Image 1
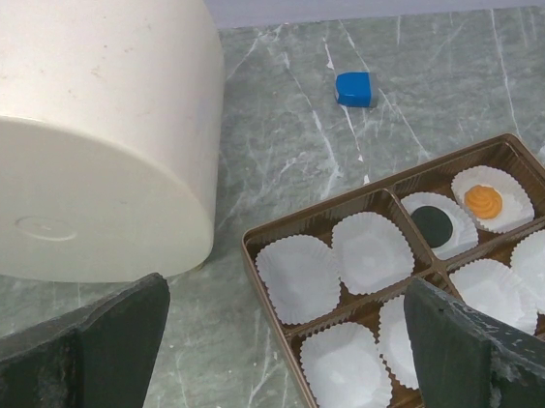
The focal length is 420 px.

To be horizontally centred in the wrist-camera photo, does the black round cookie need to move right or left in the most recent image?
Left

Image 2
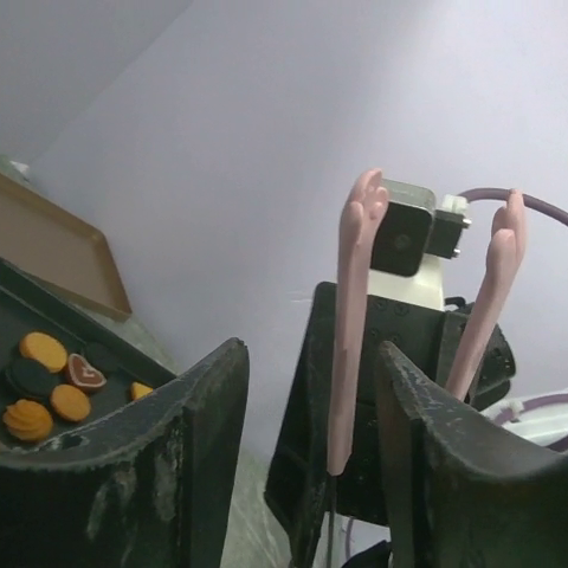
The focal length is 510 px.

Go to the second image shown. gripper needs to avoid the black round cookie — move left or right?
Right

